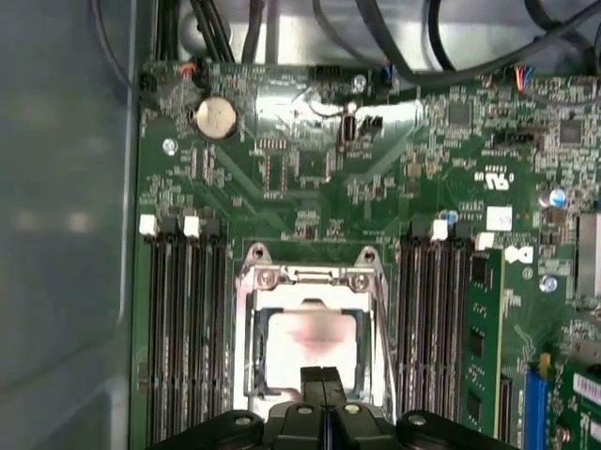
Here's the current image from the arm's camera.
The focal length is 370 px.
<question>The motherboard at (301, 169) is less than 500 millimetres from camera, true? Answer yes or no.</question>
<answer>Yes.</answer>
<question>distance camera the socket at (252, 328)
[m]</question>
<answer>0.186</answer>
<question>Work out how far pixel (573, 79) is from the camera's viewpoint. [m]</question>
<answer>0.189</answer>
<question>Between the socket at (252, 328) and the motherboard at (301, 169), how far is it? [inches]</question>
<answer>3.3</answer>
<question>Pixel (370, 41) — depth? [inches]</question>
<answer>8.0</answer>
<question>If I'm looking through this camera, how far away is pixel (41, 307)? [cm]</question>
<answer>12.5</answer>
